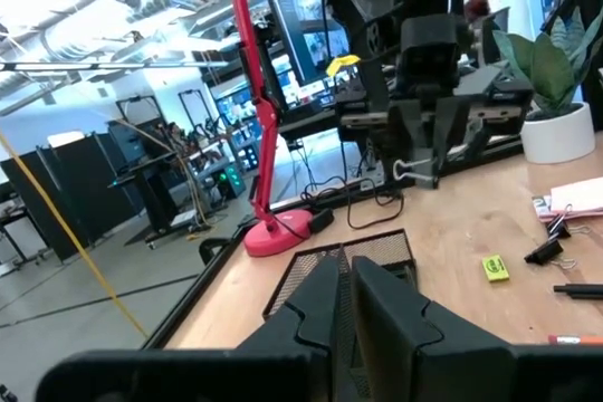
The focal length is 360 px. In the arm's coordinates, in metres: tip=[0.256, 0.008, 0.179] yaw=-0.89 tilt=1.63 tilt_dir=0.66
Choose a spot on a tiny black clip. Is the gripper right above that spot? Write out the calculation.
Tiny black clip: at (545, 252)
Spot straight below the gripper: below the picture
Error right in the picture: about 0.186 m
Error up in the picture: about 0.243 m
Picture right, in the arm's axes = (cos(yaw), sin(yaw)) = (cos(-0.89), sin(-0.89)) = (0.629, -0.777)
Picture up, in the arm's axes = (-sin(yaw), cos(yaw)) = (0.777, 0.629)
Move = error right * picture right + error up * picture up = 0.186 * (0.629, -0.777) + 0.243 * (0.777, 0.629) = (0.306, 0.008) m
Target = tip + move = (0.256, 0.008) + (0.306, 0.008) = (0.562, 0.016) m
Length of the move = sqrt(0.306^2 + 0.008^2) = 0.306 m
Lined up (within 0.02 m)? 0.306 >= 0.02, so no
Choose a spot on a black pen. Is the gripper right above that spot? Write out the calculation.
Black pen: at (580, 290)
Spot straight below the gripper: below the picture
Error right in the picture: about 0.176 m
Error up in the picture: about 0.181 m
Picture right, in the arm's axes = (cos(yaw), sin(yaw)) = (cos(-0.89), sin(-0.89)) = (0.629, -0.777)
Picture up, in the arm's axes = (-sin(yaw), cos(yaw)) = (0.777, 0.629)
Move = error right * picture right + error up * picture up = 0.176 * (0.629, -0.777) + 0.181 * (0.777, 0.629) = (0.251, -0.023) m
Target = tip + move = (0.256, 0.008) + (0.251, -0.023) = (0.507, -0.015) m
Length of the move = sqrt(0.251^2 + (-0.023)^2) = 0.252 m
Lined up (within 0.02 m)? 0.252 >= 0.02, so no
